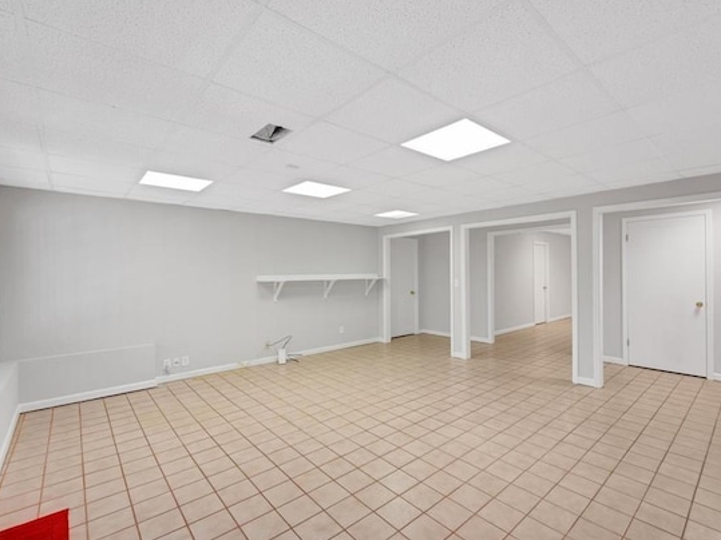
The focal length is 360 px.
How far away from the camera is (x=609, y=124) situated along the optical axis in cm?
229

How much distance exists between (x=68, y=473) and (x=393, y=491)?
2.40 meters

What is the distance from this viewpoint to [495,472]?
2.54m

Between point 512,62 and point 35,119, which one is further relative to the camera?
point 35,119

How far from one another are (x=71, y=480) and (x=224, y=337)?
9.43 ft

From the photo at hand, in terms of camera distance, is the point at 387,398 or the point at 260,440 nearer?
the point at 260,440

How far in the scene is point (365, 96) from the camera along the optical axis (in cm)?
196

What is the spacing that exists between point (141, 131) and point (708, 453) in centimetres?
486

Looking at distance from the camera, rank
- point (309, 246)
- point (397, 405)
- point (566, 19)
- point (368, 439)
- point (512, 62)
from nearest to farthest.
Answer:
point (566, 19) → point (512, 62) → point (368, 439) → point (397, 405) → point (309, 246)

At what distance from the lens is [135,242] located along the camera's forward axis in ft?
15.8

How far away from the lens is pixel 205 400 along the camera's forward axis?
427 centimetres

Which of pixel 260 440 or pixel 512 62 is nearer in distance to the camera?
pixel 512 62

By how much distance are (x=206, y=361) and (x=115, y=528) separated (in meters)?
3.30

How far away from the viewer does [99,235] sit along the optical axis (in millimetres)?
4583

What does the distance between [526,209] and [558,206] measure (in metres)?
0.43

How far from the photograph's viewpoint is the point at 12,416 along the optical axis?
3.64 m

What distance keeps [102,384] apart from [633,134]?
5.85 metres

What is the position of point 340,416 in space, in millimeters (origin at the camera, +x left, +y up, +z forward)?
(192, -1480, 3658)

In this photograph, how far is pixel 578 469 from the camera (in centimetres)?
253

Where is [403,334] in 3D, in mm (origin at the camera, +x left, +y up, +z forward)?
(-991, -1465, 8089)

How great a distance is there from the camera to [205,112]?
86.9 inches

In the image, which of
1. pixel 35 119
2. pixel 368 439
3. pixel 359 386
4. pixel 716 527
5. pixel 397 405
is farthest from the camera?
pixel 359 386

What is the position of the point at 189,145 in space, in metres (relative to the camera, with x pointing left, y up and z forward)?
(1.27, 0.94, 2.76)
